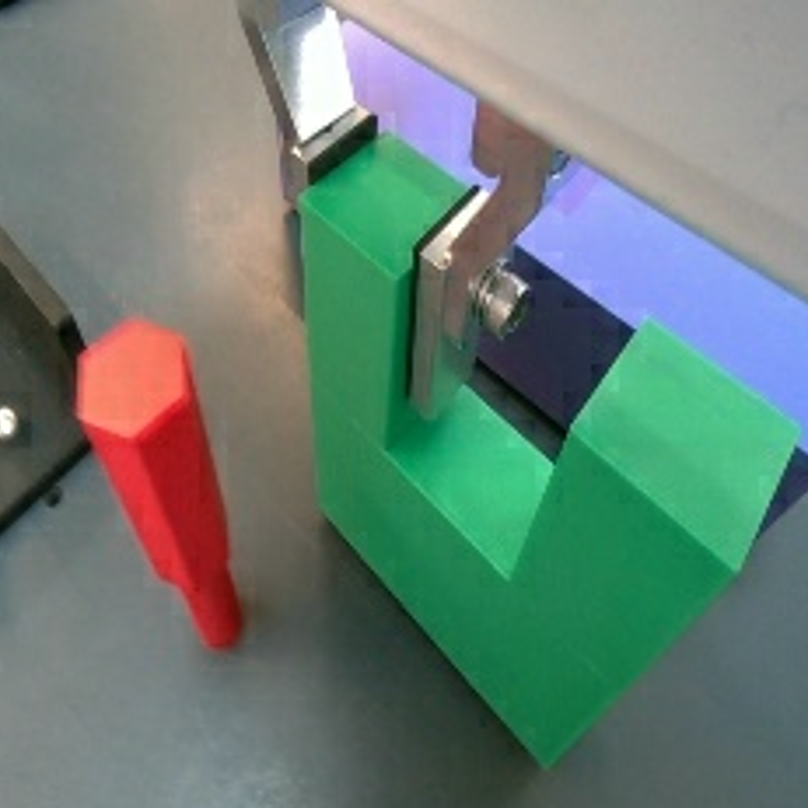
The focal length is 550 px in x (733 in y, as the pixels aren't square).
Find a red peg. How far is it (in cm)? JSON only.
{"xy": [138, 407], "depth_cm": 10.2}
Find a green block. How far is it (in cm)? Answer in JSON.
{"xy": [550, 585], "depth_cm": 12.5}
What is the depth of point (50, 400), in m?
0.216
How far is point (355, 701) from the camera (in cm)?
17.8
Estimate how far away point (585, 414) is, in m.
0.100
